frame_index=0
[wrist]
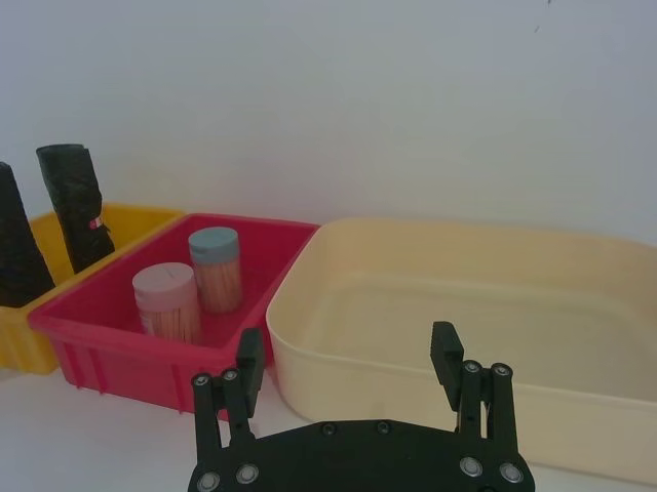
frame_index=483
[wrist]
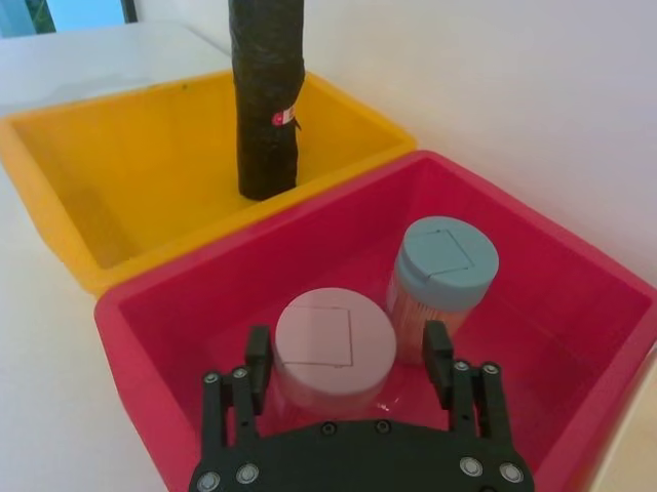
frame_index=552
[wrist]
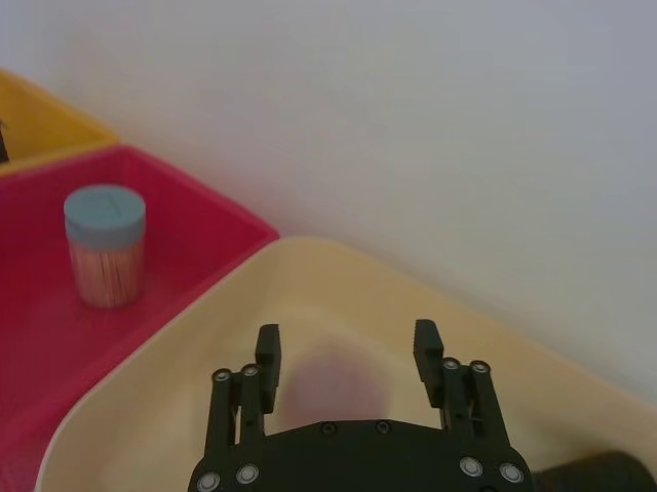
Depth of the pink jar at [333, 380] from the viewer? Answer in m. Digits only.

0.306

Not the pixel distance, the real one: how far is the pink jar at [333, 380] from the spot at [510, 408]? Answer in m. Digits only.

0.132

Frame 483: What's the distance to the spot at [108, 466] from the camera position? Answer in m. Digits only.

0.189

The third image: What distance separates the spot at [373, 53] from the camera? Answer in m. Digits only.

0.280

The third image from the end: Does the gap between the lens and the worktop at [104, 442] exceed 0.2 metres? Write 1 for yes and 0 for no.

1

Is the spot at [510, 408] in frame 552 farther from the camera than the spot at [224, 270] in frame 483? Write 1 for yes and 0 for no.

1

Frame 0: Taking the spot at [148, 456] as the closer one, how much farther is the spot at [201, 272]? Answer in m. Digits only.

0.103

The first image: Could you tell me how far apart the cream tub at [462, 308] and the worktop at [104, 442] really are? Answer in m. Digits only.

0.315

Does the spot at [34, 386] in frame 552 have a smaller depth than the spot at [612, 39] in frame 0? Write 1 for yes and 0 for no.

1

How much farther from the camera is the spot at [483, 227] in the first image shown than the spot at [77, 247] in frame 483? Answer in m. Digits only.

0.190

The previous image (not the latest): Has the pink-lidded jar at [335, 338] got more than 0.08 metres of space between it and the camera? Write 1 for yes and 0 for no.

1

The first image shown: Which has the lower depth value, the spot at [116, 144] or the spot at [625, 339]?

spot at [625, 339]

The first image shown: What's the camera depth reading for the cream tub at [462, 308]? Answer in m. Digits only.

0.390

